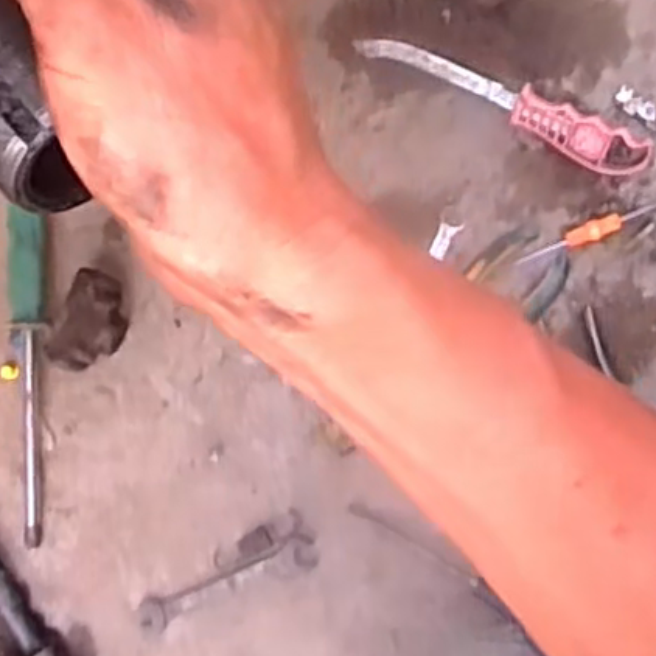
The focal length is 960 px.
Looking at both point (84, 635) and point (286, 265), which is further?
point (84, 635)

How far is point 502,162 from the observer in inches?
25.95

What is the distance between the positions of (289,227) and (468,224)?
455mm

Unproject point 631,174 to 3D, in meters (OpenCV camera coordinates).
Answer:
(0.204, -0.103, 0.634)

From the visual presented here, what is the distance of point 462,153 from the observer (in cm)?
66.6

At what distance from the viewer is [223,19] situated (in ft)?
0.70

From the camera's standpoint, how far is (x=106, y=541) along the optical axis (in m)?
0.69

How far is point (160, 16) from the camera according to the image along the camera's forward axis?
206mm

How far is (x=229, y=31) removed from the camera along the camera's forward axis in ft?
0.71

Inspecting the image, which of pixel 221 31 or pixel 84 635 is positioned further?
pixel 84 635

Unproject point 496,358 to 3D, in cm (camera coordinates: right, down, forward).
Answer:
(4.2, 0.7, 23.7)

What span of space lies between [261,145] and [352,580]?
48.8 centimetres

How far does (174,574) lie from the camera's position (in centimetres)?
68.1

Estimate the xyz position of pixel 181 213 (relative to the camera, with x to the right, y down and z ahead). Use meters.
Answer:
(-0.033, -0.025, 0.215)

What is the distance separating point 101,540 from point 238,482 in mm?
109

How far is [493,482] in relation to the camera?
0.25 m

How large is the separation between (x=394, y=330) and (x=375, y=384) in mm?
18

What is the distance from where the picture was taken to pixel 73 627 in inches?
27.31

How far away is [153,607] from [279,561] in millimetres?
94

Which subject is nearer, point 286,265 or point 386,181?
point 286,265

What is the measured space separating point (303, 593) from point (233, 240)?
485 millimetres
